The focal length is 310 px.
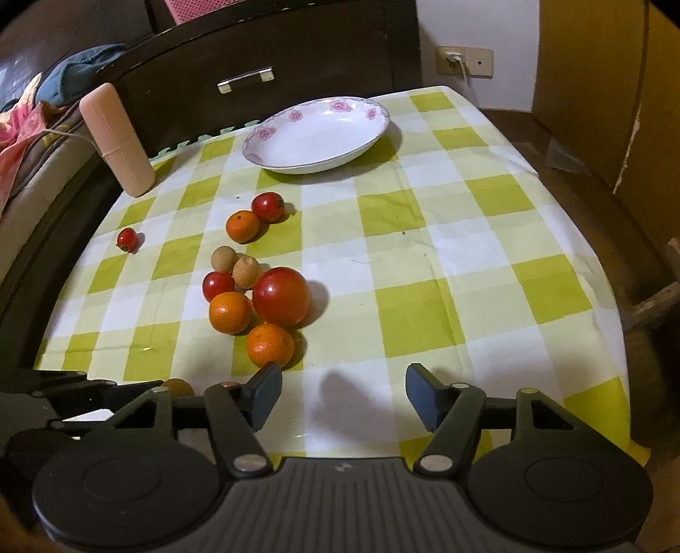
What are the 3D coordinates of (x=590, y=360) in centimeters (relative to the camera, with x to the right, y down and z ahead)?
(17.4, 4.5, 16.8)

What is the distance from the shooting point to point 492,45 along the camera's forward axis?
606 mm

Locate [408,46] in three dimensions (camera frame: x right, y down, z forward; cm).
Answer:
(10.1, -37.4, 36.1)

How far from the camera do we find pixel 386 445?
0.172 meters

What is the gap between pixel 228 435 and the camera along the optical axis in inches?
2.59

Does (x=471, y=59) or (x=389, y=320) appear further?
(x=471, y=59)

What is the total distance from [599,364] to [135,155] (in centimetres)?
57.4

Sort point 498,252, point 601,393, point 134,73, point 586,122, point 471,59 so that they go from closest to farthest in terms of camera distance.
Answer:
point 601,393 → point 498,252 → point 134,73 → point 586,122 → point 471,59

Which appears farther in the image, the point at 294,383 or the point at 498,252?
the point at 498,252

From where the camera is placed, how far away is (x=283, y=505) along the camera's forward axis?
45 millimetres

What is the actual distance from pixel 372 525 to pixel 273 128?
17.65 inches

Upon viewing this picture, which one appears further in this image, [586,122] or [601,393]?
[586,122]

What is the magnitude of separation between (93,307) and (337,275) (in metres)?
0.282

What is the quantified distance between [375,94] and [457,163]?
228 millimetres

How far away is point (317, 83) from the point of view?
41.6 cm

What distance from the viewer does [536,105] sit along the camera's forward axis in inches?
27.66

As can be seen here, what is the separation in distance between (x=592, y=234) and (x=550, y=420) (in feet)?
2.484

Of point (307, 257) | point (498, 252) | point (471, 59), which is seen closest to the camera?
point (498, 252)

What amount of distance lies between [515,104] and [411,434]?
3.338ft

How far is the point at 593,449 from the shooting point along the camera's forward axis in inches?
1.91

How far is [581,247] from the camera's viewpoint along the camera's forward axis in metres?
0.224

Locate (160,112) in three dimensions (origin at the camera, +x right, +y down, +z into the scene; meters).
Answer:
(-0.322, -0.323, 0.424)

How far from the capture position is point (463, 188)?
28.4 cm
